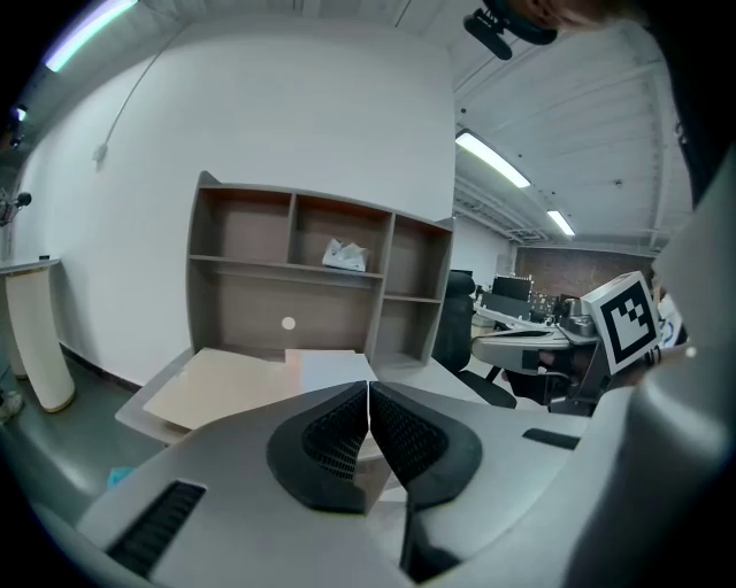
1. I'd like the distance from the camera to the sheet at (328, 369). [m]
I'd say 0.490 m.
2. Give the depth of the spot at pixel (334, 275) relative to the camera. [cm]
62.4 cm.
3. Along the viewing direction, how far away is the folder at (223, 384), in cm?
Somewhere near 35.3 cm.
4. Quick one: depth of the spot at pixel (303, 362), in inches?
About 19.8 in.
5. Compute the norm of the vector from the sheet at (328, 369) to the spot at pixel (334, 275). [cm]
They're about 32.5 cm apart.
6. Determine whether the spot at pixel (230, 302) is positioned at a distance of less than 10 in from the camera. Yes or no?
no
